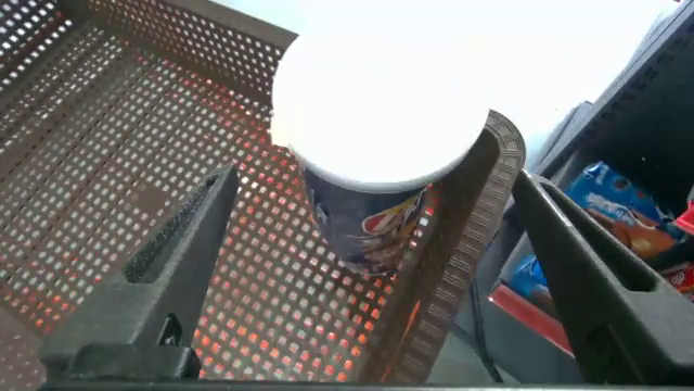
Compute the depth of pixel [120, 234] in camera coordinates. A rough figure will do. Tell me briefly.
From the lens, pixel [120, 234] is about 32 centimeters away.

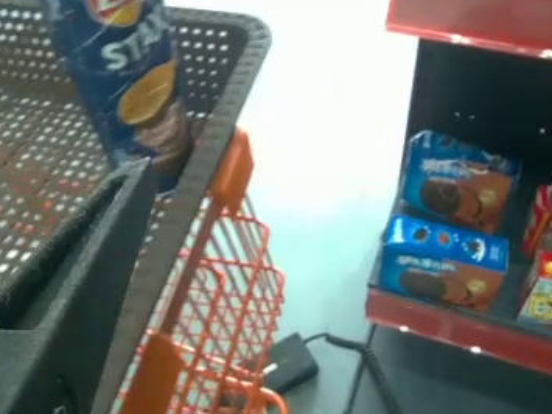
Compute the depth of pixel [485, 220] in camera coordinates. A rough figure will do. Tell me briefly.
From the lens, pixel [485, 220] is about 64 centimeters away.

